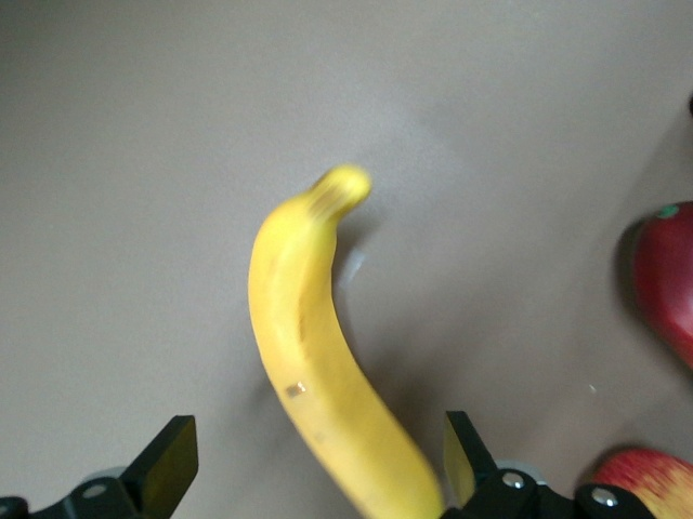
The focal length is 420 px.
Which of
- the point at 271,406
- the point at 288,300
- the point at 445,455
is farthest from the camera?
the point at 271,406

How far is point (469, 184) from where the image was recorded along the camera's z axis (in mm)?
241

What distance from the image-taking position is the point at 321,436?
0.188m

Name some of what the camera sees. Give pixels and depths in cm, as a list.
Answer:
- banana (309, 358): 19.0 cm

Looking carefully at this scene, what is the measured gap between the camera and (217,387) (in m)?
0.238

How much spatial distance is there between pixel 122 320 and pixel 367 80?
197 mm

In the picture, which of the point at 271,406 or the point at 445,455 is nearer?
the point at 445,455

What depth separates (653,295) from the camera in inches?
8.21

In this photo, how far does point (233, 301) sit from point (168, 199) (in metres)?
0.069

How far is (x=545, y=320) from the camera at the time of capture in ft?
0.786

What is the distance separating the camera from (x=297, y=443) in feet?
0.780

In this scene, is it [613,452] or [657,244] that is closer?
[657,244]

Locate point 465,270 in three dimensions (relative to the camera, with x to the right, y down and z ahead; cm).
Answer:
(6.6, 0.4, 24.0)

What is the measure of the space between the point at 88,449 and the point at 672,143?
380 millimetres

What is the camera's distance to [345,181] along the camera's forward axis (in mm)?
198

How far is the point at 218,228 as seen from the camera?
23.9 centimetres

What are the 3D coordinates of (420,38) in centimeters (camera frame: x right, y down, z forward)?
(4.1, -13.1, 24.2)

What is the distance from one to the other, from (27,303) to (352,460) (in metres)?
0.203
